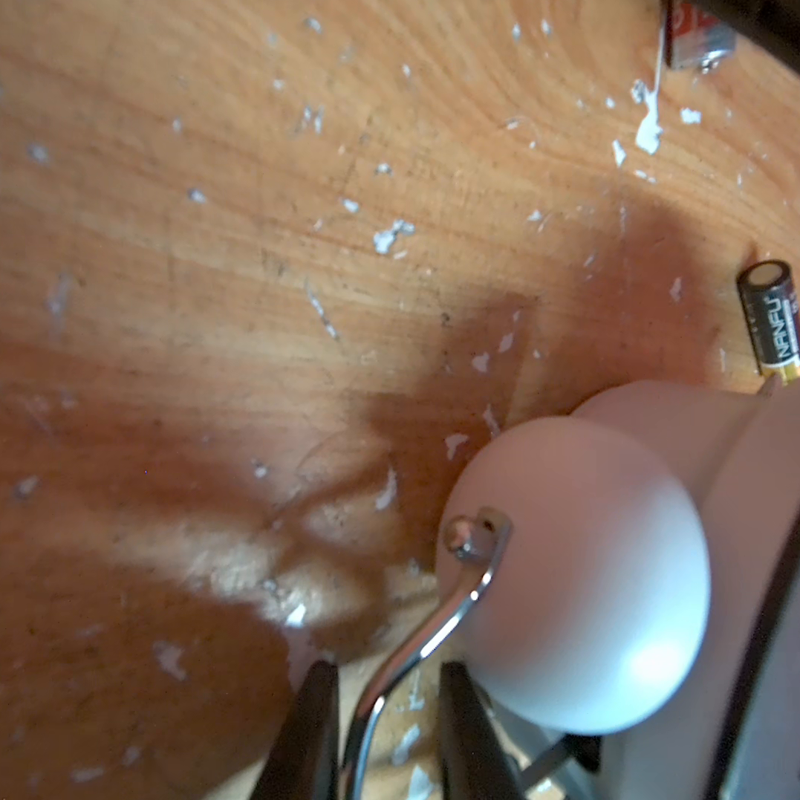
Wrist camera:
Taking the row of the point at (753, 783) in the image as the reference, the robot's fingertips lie above it.
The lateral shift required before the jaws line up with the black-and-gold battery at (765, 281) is 12.0 cm to the right.
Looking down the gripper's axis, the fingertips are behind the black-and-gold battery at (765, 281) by 9.8 cm.
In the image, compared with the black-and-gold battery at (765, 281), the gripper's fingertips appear lower.
